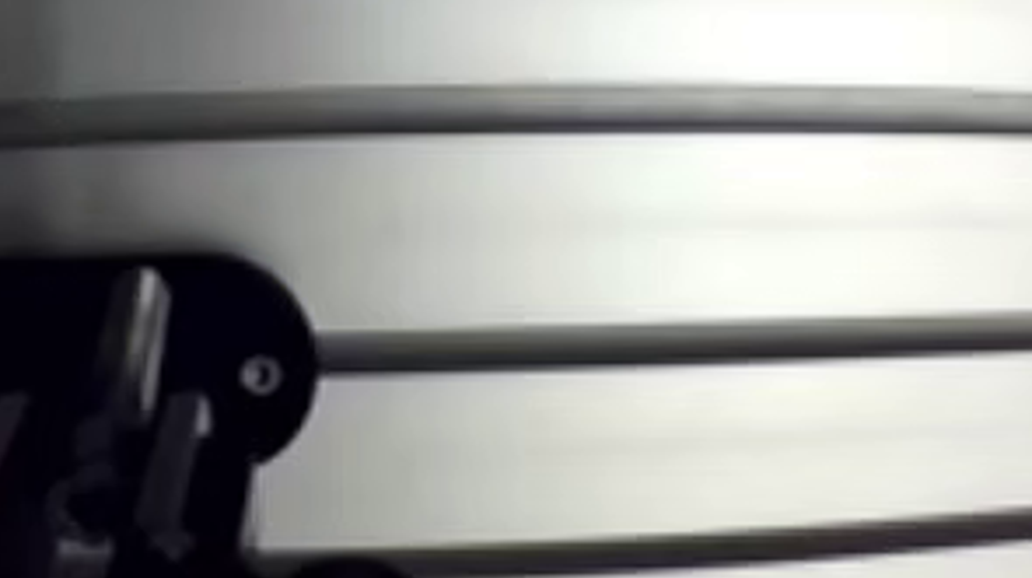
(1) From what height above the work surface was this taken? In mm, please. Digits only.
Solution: 258
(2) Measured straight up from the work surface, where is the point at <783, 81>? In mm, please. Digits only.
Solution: 0
